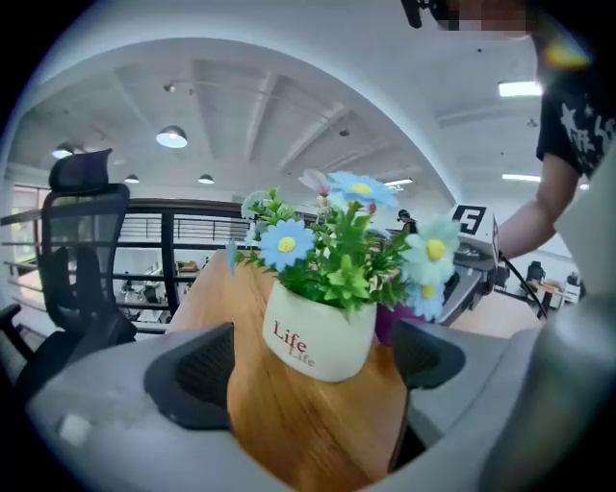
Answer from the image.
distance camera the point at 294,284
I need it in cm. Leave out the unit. 14.4
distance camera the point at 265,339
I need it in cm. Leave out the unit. 15.2
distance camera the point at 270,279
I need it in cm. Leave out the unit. 35.6
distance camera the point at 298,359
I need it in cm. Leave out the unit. 12.2
